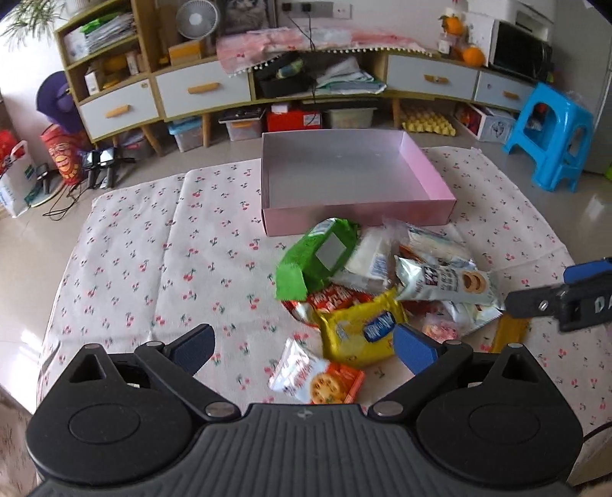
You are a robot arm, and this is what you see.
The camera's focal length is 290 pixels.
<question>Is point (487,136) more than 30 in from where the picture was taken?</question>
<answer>Yep</answer>
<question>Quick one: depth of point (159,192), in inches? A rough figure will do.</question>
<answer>17 in from the camera.</answer>
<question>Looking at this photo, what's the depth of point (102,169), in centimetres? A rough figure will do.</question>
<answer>Depth: 101 cm.</answer>
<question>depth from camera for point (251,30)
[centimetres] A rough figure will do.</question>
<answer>It's roughly 92 cm from the lens.</answer>
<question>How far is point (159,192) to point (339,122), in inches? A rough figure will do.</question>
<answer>Approximately 37 in.</answer>
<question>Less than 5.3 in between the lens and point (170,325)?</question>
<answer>Nope</answer>
